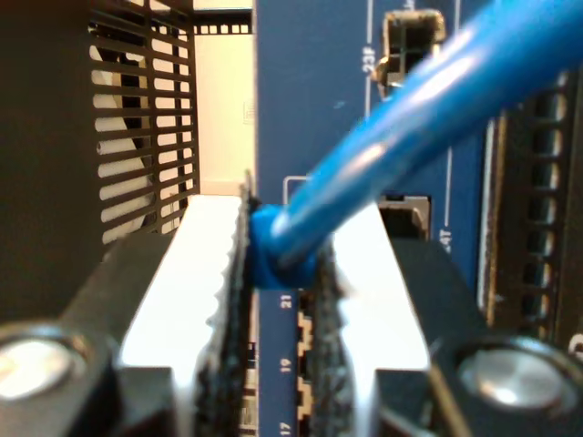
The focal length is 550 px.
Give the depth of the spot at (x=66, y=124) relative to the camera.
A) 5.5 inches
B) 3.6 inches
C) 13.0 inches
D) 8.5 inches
C

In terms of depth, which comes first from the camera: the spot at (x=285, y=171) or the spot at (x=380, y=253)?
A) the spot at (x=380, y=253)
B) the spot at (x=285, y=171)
A

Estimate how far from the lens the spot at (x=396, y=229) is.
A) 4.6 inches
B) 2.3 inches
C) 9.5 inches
A

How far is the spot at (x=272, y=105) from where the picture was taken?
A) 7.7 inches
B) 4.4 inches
B

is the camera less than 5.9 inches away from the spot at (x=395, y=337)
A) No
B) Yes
B

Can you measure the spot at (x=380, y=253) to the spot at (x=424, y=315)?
0.7 inches

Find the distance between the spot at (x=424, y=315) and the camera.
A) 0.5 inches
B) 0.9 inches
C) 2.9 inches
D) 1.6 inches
C

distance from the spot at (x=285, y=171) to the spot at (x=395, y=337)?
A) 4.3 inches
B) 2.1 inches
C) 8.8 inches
B

